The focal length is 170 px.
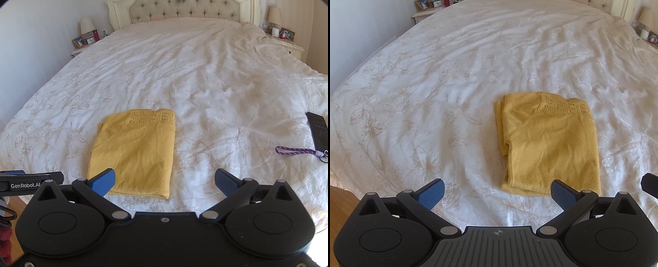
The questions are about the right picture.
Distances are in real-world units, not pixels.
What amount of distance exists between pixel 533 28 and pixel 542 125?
1.953ft

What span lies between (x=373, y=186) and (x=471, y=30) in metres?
0.694

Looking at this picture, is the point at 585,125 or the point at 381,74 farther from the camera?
the point at 381,74

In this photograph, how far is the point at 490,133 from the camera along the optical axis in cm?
33.7

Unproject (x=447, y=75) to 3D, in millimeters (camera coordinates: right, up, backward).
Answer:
(-135, 168, -453)

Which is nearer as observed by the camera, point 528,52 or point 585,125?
point 585,125

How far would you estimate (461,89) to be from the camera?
0.418 metres

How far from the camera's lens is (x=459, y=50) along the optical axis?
53.2cm

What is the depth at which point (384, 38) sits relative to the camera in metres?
1.117

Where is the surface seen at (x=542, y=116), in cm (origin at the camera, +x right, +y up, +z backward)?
(10.0, 3.4, -33.2)

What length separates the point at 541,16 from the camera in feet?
2.539

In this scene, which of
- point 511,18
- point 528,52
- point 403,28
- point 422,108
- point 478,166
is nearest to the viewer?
point 478,166

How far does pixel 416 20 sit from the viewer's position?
4.482 ft

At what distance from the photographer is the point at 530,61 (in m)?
0.485

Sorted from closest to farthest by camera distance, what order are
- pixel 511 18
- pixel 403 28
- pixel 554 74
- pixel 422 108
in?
pixel 422 108 < pixel 554 74 < pixel 511 18 < pixel 403 28

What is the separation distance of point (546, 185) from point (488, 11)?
1003 millimetres

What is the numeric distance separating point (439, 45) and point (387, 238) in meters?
0.675

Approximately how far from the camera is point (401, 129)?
332 millimetres

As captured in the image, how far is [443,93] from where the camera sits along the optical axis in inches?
16.09

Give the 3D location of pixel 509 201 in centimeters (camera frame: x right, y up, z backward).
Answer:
(2.6, -11.2, -26.4)

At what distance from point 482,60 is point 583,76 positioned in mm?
319

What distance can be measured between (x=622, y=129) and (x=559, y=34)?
1.762ft

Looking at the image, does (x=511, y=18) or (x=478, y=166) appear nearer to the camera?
(x=478, y=166)
